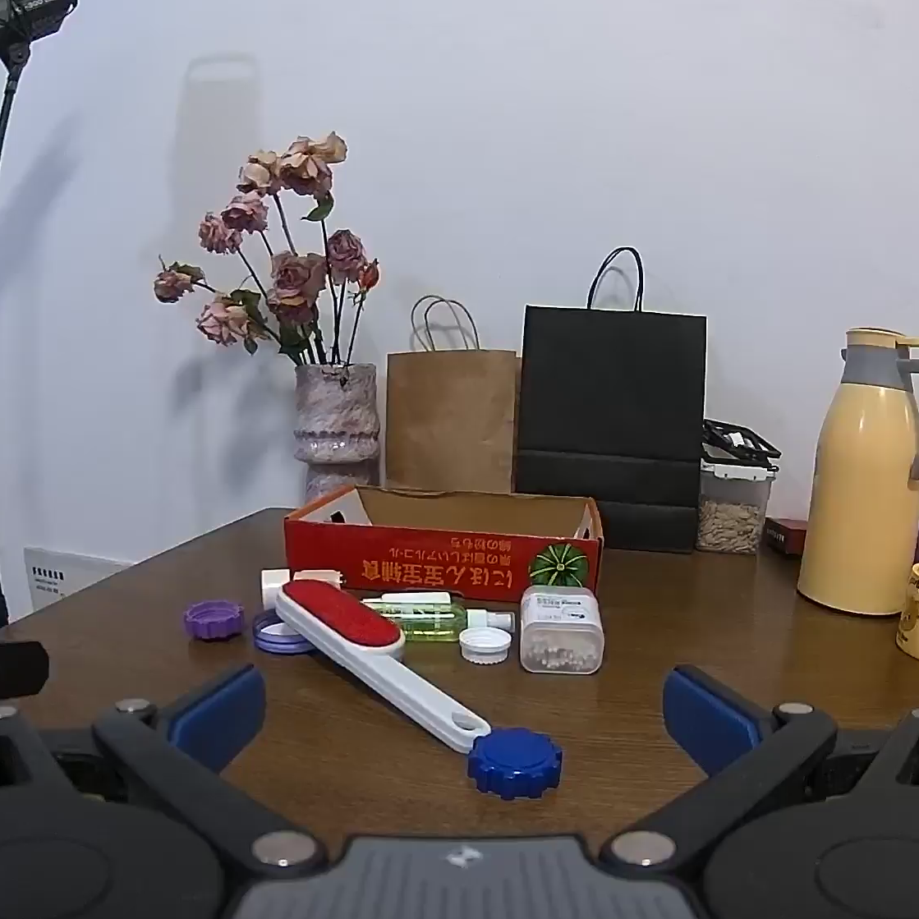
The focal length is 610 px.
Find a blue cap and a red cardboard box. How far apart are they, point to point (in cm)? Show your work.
Blue cap: at (515, 764), depth ≈ 31.7 cm
Red cardboard box: at (441, 561), depth ≈ 61.3 cm
Gap in the image plane ≈ 10.8 cm
Depth gap = 61.3 - 31.7 = 29.6 cm
Distance = √(gap in the image plane² + depth gap²) = √(10.8² + 29.6²) = 31.5 cm
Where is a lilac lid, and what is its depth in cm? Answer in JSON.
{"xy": [282, 636], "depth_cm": 47.8}
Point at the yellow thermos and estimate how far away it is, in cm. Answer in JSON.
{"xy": [868, 475], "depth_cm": 54.8}
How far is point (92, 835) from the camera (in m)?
0.05
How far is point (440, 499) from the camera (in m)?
0.83
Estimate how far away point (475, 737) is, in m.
0.35
